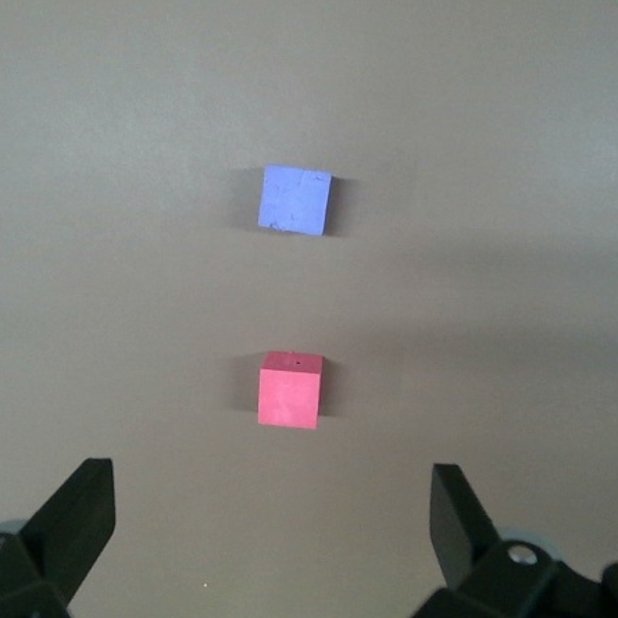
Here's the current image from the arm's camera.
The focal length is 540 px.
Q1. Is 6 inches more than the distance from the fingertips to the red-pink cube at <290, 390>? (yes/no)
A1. No

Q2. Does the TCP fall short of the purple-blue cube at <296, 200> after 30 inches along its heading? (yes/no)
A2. No

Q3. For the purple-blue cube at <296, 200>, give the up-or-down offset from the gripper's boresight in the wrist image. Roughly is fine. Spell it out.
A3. Five inches up

